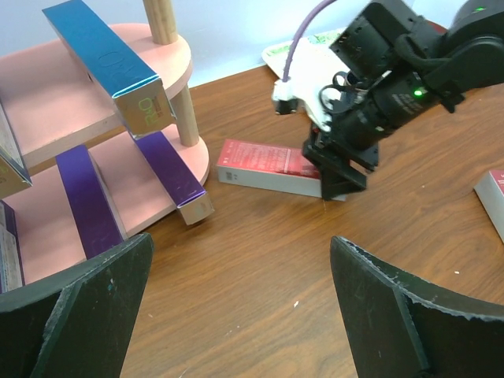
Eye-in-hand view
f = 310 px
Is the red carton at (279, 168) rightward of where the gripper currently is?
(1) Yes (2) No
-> (1)
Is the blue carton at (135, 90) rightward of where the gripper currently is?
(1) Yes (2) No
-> (2)
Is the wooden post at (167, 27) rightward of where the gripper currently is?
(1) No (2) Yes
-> (1)
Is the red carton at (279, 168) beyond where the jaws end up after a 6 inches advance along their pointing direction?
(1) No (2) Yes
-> (2)
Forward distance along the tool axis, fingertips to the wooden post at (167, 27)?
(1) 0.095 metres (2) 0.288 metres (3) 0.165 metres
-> (2)
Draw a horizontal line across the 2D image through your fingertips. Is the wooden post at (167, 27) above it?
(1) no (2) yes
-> (2)
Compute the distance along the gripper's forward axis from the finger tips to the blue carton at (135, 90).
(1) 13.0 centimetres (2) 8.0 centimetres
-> (1)
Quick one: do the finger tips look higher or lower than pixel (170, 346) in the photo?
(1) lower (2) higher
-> (2)
